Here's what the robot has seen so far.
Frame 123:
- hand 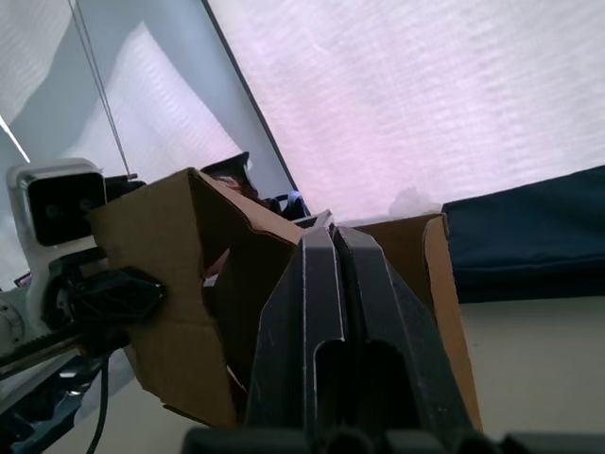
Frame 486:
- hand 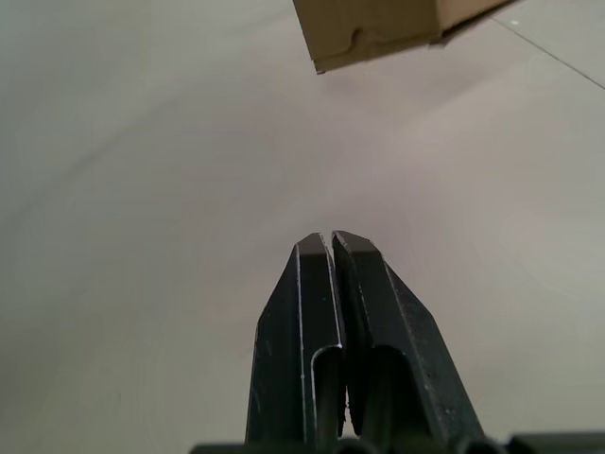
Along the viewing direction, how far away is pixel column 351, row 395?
2.7 inches
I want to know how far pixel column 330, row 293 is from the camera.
2.7 inches
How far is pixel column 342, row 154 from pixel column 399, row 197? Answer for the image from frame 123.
7.1 inches
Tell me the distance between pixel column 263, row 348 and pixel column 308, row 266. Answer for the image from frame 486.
0.7 inches
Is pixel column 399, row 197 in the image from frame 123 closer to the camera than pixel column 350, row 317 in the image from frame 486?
no
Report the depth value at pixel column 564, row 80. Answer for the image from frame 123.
22.5 inches
